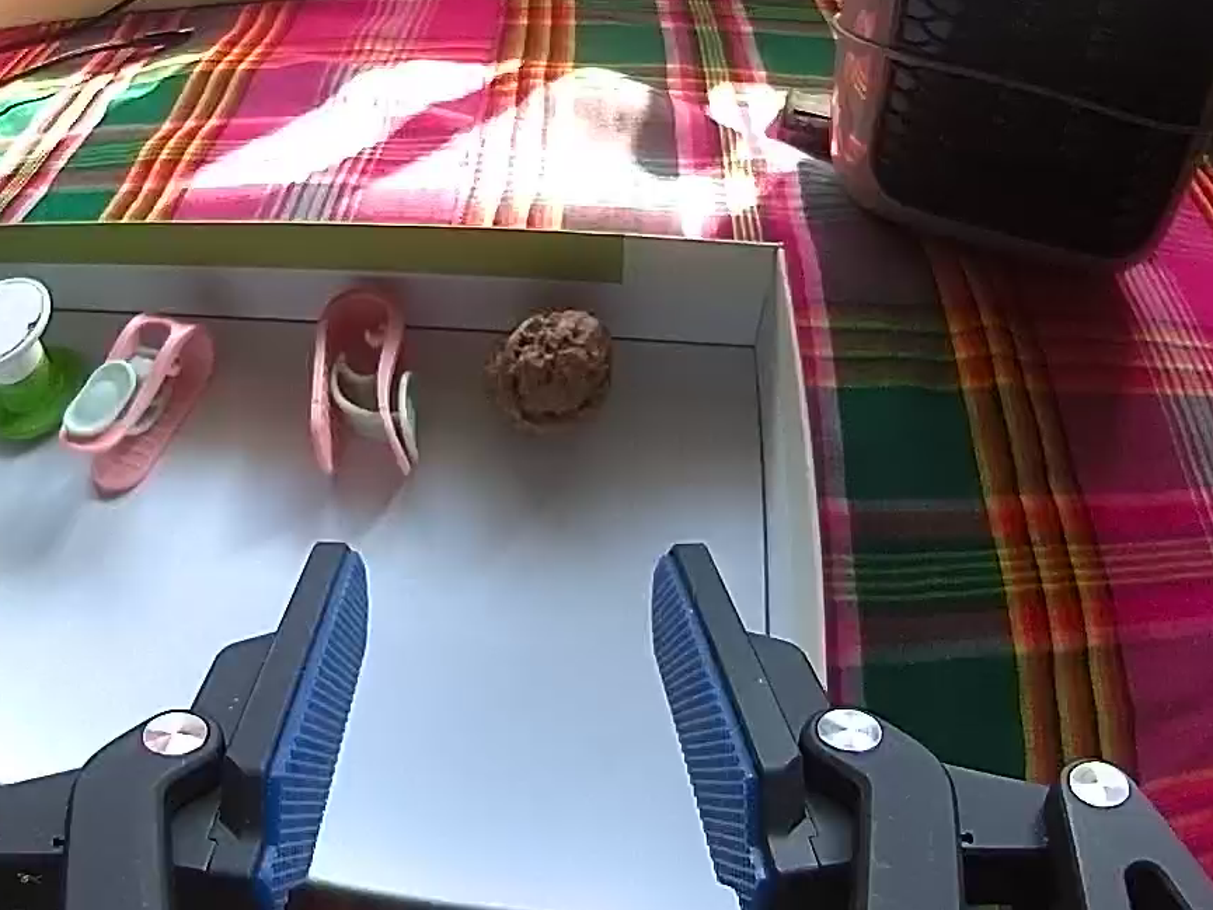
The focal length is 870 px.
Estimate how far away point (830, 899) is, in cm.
6.4
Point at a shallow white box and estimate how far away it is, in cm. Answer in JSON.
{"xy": [508, 670], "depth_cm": 16.4}
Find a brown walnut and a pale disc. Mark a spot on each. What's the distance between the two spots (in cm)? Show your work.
Brown walnut: pixel (551, 365), depth ≈ 18.3 cm
Pale disc: pixel (104, 397), depth ≈ 19.0 cm
Offset across the image ≈ 10.5 cm
Depth offset = 19.0 - 18.3 = 0.7 cm
Distance = √(offset across the image² + depth offset²) = √(10.5² + 0.7²) = 10.5 cm
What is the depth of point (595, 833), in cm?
14.1
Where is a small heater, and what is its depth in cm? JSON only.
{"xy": [1044, 14], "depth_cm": 17.4}
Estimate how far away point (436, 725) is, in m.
0.158
